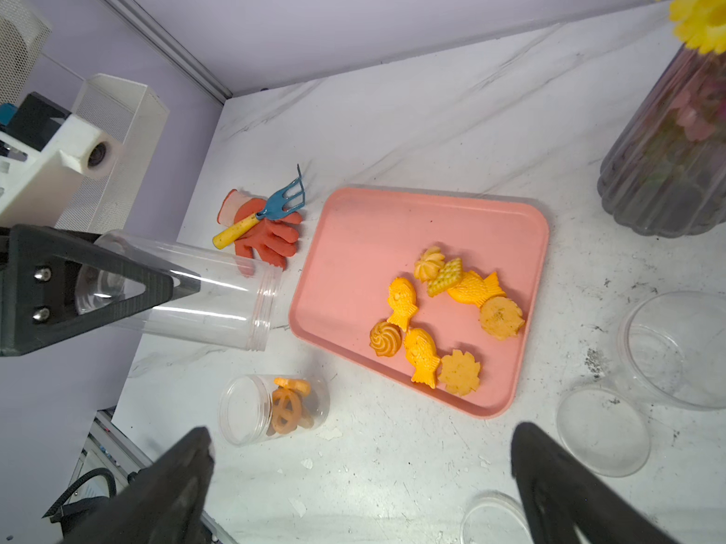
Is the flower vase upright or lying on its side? Upright
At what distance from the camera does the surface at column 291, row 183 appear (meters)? Approx. 0.550 m
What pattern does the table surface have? Grey marble-like veins
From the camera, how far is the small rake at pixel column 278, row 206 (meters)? Approx. 0.535 m
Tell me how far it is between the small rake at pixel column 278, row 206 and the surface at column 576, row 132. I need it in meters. Approx. 0.429 m
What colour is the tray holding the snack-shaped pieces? Pink
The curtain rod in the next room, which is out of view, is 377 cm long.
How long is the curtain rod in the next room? The curtain rod in the next room is 377 cm long.
